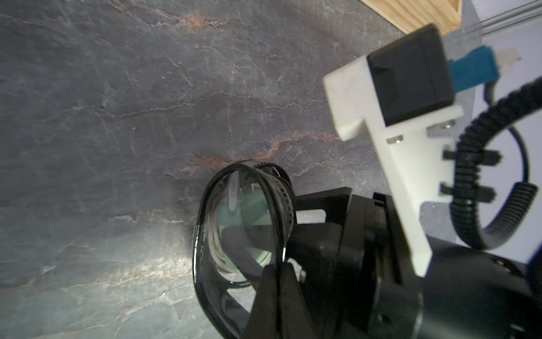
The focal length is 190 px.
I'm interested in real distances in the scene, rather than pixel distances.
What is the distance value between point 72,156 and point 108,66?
0.184 ft

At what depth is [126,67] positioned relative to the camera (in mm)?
124

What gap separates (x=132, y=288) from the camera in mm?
133

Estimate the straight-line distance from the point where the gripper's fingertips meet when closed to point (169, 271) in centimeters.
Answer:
9.6

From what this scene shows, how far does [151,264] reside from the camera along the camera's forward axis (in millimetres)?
138

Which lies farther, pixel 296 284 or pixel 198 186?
pixel 198 186

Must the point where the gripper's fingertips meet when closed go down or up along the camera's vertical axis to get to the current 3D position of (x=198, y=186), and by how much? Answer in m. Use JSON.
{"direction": "up", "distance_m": 0.036}

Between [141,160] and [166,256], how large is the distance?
0.227 ft

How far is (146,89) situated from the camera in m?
0.130

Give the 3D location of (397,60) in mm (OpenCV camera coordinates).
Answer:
(50, -40, 77)

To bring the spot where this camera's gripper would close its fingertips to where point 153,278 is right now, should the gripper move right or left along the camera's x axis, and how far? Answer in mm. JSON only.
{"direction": "left", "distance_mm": 88}

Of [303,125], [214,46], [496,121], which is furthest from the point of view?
[303,125]

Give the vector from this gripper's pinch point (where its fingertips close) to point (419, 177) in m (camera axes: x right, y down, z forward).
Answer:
(0.066, -0.046, -0.009)

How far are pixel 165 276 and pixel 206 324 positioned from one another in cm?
5.7

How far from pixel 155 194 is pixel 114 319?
0.082m

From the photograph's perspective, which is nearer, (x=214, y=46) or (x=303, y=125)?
(x=214, y=46)

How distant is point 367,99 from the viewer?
81mm

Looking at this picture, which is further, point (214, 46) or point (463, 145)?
point (214, 46)

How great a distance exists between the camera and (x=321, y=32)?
0.209 meters

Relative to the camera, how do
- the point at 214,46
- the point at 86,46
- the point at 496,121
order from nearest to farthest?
the point at 496,121
the point at 86,46
the point at 214,46

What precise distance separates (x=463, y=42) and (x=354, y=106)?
1.955 feet

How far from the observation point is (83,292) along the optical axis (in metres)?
0.119

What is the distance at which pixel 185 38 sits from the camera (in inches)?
5.53

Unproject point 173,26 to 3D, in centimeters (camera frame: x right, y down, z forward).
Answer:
(-7.1, -9.4, 13.6)

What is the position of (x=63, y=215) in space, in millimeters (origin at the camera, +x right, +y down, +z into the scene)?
(-124, 27, 112)

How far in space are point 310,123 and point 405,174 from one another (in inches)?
5.24

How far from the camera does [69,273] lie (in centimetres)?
11.6
